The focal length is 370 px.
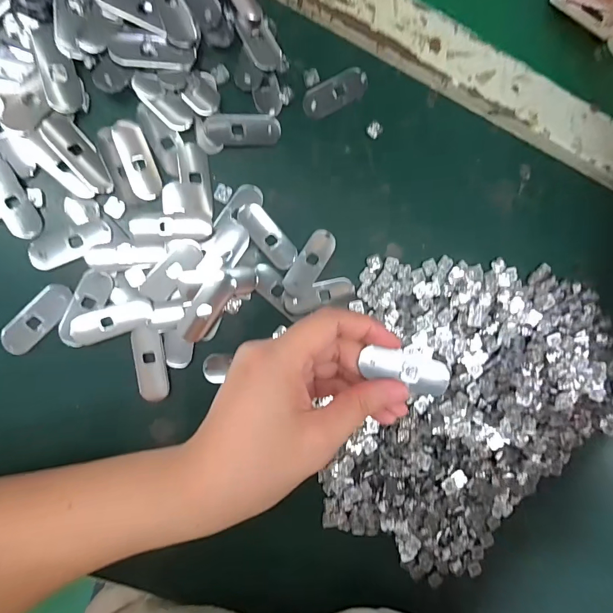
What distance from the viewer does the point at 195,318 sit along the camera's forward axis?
0.244m

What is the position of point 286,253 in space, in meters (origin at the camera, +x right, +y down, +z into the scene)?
(-0.014, -0.036, 0.254)

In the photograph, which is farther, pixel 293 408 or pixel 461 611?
pixel 461 611

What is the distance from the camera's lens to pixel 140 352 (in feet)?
0.787

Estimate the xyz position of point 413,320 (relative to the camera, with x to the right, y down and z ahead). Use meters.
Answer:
(0.078, 0.010, 0.269)

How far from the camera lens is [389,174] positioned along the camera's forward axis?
267 mm

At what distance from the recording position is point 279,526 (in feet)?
1.050

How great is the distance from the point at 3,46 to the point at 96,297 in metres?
0.156

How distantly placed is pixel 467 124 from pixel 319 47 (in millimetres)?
121

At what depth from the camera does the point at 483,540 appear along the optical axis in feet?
0.919

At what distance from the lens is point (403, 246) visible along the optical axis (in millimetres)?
268

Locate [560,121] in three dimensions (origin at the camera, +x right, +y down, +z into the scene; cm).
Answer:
(19.4, -14.1, 28.3)

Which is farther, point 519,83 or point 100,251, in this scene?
point 519,83

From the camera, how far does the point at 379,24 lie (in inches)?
10.20

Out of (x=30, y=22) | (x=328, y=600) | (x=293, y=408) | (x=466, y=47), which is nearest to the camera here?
(x=293, y=408)

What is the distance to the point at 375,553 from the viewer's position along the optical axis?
316 millimetres

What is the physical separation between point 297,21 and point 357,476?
1.040ft

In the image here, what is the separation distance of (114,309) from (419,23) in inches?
11.31

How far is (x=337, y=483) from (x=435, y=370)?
0.351 ft

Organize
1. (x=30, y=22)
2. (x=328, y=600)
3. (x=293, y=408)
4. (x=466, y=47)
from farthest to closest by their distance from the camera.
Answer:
(x=328, y=600) → (x=466, y=47) → (x=30, y=22) → (x=293, y=408)

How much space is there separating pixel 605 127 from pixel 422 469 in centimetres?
29.5

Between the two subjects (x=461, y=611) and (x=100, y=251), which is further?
(x=461, y=611)

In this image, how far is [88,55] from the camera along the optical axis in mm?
230
